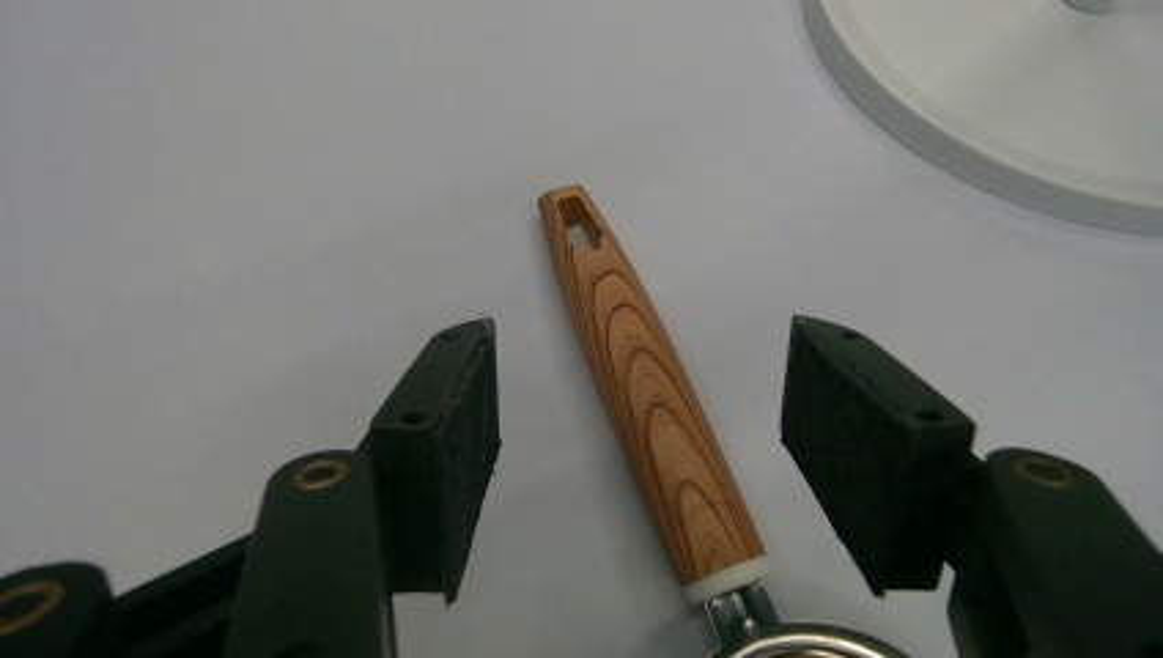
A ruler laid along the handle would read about 11 centimeters.
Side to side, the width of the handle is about 2 centimeters.
